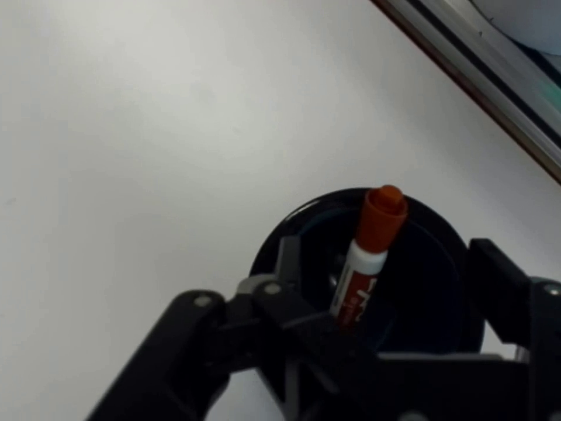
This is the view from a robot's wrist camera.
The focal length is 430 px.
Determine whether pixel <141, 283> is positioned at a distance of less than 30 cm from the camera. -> Yes
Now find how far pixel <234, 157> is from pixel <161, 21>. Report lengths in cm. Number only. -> 10.4
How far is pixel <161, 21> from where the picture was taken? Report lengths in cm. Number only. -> 28.8
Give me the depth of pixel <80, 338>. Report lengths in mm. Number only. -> 252
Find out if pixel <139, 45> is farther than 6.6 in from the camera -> Yes
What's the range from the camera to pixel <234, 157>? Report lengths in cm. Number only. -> 27.7
